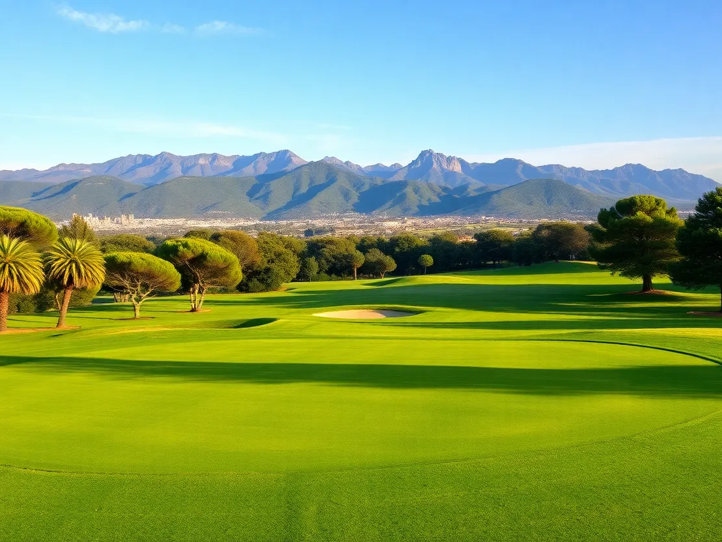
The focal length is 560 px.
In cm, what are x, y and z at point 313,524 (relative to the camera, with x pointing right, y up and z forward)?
(-49, -263, 581)

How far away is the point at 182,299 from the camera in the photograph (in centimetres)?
6126

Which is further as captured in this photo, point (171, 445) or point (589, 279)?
point (589, 279)

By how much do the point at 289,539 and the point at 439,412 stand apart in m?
4.70

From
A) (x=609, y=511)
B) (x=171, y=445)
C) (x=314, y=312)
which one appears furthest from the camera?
(x=314, y=312)

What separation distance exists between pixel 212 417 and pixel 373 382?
12.6 feet

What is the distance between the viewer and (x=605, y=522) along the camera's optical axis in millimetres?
5617

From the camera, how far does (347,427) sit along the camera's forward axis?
9.05m

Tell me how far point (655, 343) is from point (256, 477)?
14447 mm

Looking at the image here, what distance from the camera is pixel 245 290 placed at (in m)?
77.3

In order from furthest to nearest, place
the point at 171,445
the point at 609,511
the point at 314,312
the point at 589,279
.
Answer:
the point at 589,279 > the point at 314,312 > the point at 171,445 > the point at 609,511

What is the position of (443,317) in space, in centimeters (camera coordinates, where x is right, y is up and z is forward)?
(509, -287, 3423)

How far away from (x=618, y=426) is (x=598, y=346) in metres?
9.31

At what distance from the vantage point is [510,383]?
11.9 meters

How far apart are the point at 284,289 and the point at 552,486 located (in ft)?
227

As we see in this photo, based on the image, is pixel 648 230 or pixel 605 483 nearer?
pixel 605 483

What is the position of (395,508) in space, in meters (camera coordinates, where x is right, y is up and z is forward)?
(0.38, -2.60, 6.11)

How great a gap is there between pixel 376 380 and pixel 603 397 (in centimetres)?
481

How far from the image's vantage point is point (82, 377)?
14.4m

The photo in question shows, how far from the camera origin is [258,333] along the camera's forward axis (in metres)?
24.7

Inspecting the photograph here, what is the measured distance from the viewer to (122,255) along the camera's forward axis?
4257 cm

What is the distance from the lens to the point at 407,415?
31.6 ft
